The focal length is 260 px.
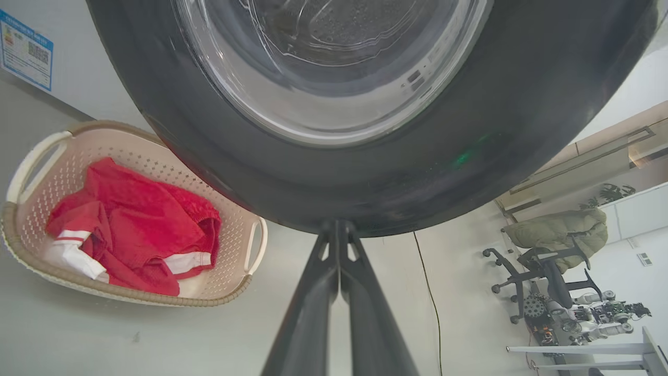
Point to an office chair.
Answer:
[548,261]

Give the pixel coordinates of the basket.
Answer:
[130,297]

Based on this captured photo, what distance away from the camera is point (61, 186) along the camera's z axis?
0.974 feet
